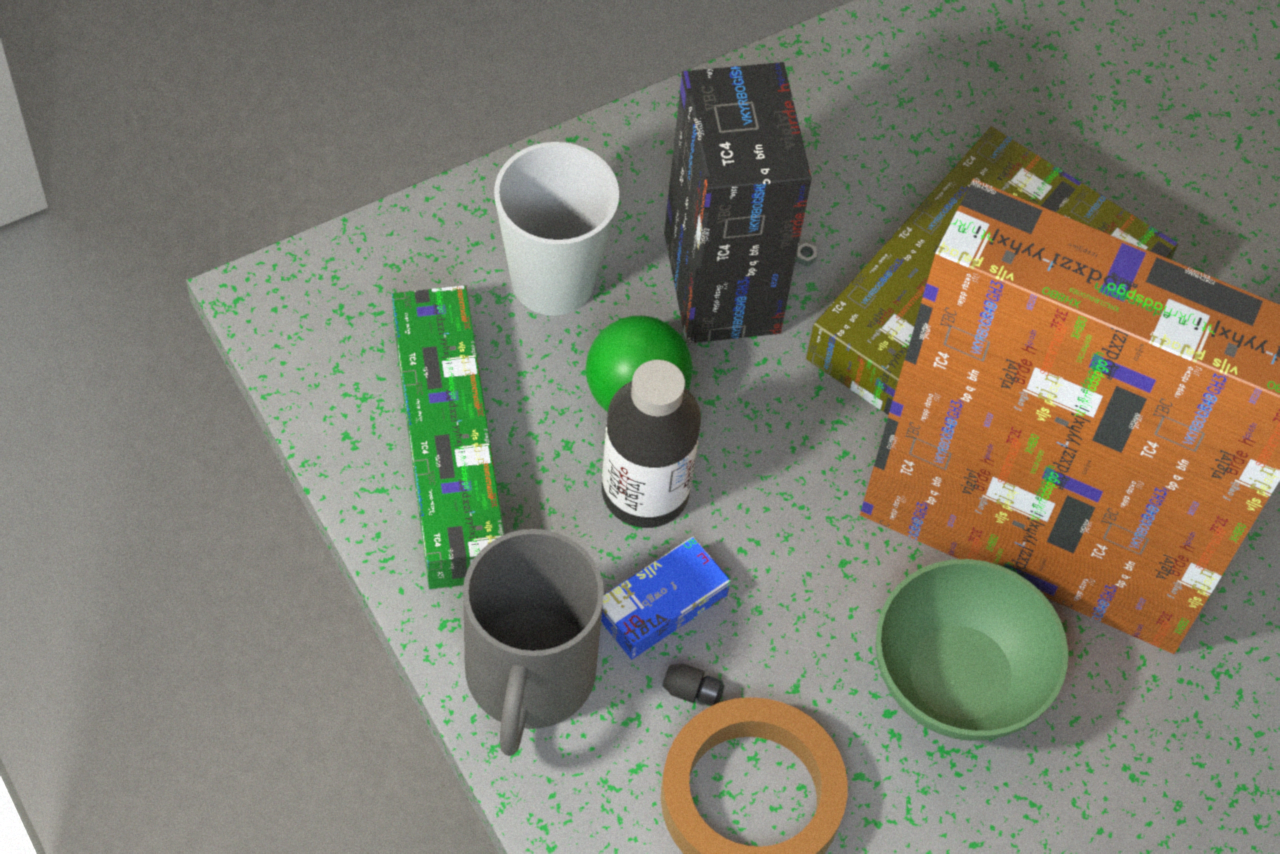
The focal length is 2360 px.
If I drew a straight line from the plug seen at (692, 684) to the mug seen at (531, 613), how long would it be (m)? Round it.
0.1 meters
How far apart, point to point, are the bottle seen at (650, 447) and the cup seen at (555, 210) (m)? Round it.
0.2 meters
Range to the cup seen at (555, 210) (m)? Round it.
1.5 meters
If I'm looking through this camera, how far away is pixel (681, 509) (m)? Round it.
1.5 meters
Distance of the bottle seen at (650, 447) from the lens (m)? Round it.
1.4 meters
I want to know how far the plug seen at (692, 684) is from the camera. [m] Round it.
1.4 meters
